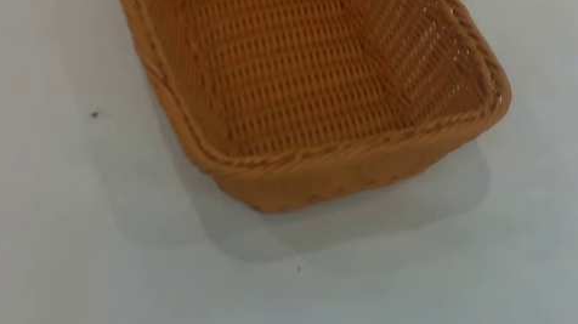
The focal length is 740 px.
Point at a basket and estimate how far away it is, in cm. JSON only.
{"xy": [318, 67], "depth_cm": 54.8}
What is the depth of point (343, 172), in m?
0.423
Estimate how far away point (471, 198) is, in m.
0.502
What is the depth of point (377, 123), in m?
0.526
